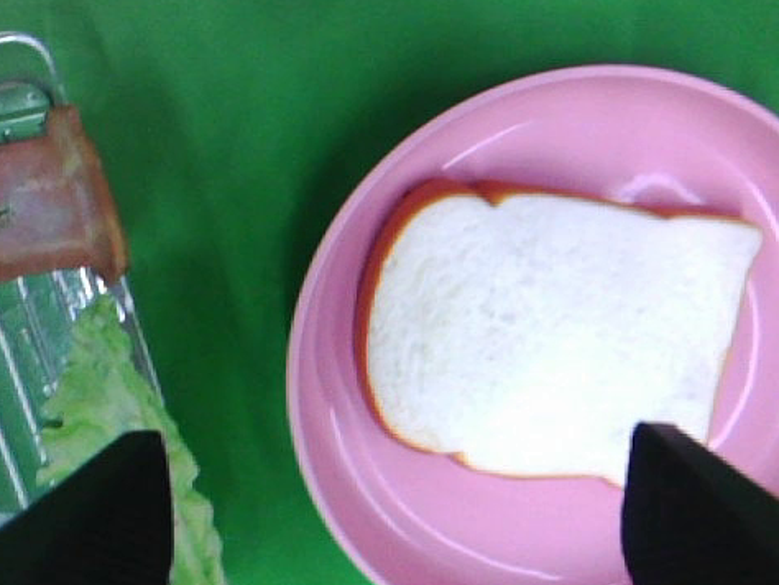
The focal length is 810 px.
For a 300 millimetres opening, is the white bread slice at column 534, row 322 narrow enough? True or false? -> true
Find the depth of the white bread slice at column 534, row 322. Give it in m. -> From the lens, the white bread slice at column 534, row 322 is about 0.270 metres away.
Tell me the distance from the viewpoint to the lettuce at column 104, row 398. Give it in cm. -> Along the camera's viewing axis, the lettuce at column 104, row 398 is 26.5 centimetres out.
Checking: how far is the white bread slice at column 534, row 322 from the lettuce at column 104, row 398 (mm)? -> The direct distance between the white bread slice at column 534, row 322 and the lettuce at column 104, row 398 works out to 143 millimetres.
